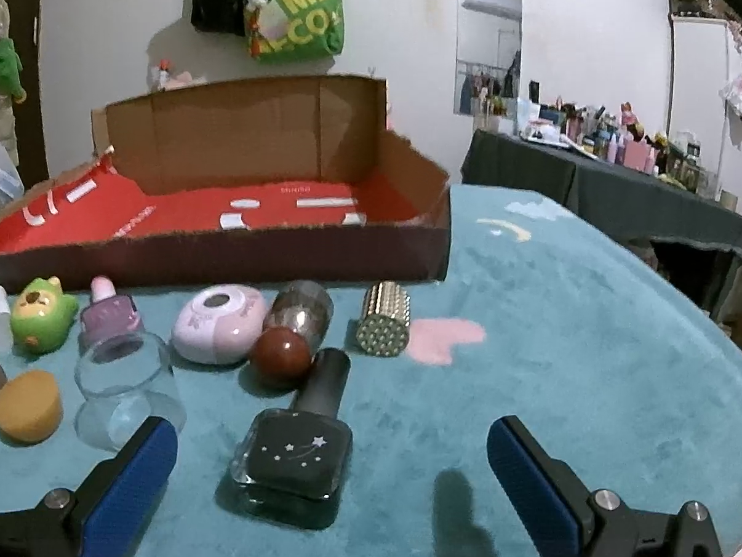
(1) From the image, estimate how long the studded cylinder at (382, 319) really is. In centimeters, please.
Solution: 3.8 cm
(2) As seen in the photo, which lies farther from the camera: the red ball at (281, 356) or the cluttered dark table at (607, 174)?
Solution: the cluttered dark table
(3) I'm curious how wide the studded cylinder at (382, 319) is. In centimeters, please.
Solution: 2.3 cm
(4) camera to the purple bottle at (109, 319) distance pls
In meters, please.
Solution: 0.173 m
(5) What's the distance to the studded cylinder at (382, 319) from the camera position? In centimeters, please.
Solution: 17.1 cm
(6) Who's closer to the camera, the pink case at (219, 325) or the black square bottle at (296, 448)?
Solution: the black square bottle
